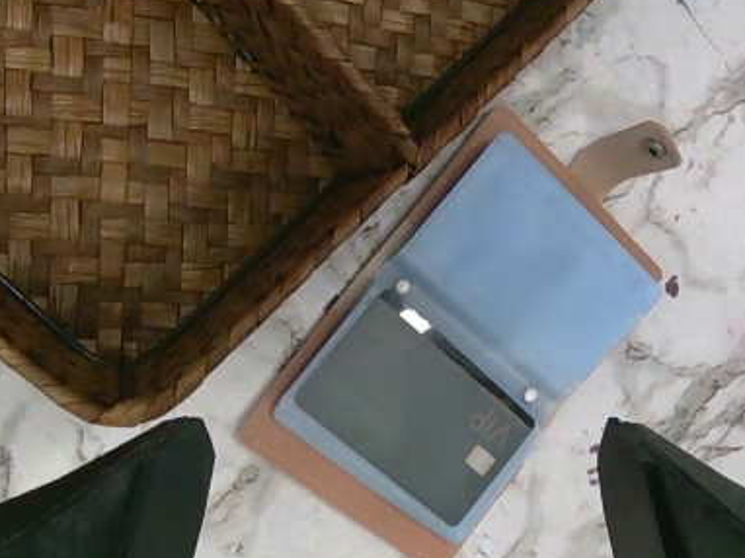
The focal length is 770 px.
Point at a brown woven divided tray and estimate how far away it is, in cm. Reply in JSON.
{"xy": [112, 104], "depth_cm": 24.6}
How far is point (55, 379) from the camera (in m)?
0.185
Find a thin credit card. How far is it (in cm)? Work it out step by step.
Pixel: (394, 391)
Opposite edges: (372, 463), (459, 353)
Span in pixels = √((459 − 372)² + (463 − 353)²) = 140 px
Real span ≈ 5.3 cm
Depth = focal length × real span ÷ span in pixels = 770 × 5.3 ÷ 140 = 29.1 cm
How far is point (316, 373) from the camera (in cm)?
27.9
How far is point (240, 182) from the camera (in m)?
0.265
